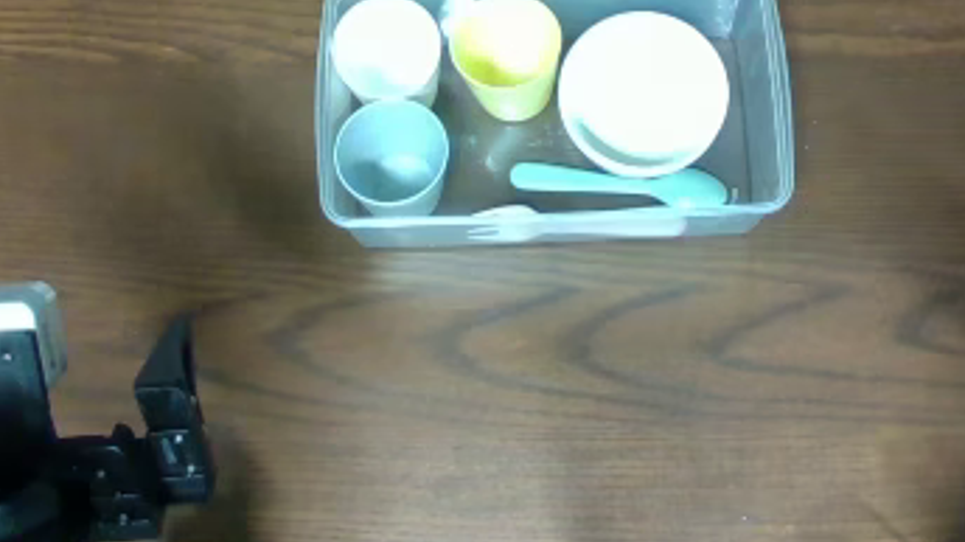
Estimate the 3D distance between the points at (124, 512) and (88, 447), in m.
0.043
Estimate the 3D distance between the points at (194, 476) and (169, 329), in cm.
6.7
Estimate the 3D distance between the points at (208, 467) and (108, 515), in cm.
4.5
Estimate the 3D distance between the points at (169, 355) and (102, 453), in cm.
5.6
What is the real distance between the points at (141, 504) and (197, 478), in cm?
2.9
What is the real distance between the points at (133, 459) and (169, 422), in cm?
2.9
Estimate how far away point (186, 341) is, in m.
0.596
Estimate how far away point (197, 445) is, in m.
0.539
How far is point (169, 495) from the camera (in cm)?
55.9
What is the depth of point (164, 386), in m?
0.527
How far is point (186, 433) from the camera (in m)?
0.534
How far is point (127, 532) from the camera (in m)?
0.541
